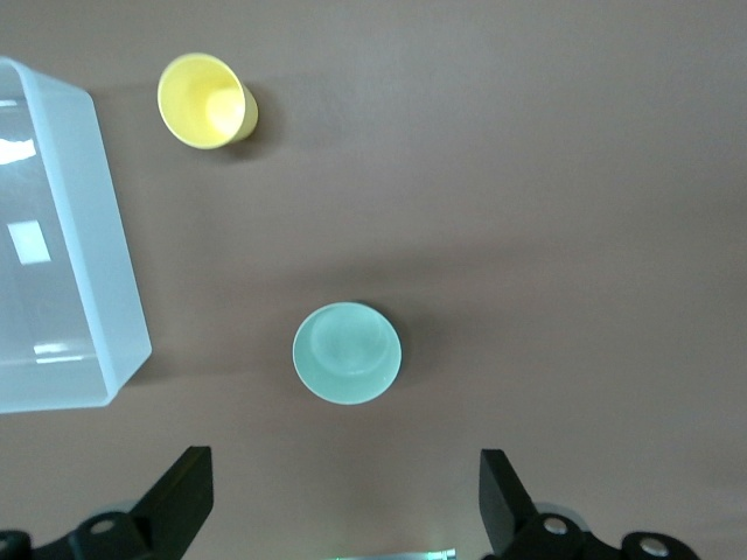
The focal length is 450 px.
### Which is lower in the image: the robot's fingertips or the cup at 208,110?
the robot's fingertips

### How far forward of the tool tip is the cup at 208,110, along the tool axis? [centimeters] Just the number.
32.7

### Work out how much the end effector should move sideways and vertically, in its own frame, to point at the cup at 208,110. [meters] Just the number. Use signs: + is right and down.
(-0.167, -0.218)

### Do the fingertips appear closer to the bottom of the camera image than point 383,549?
no

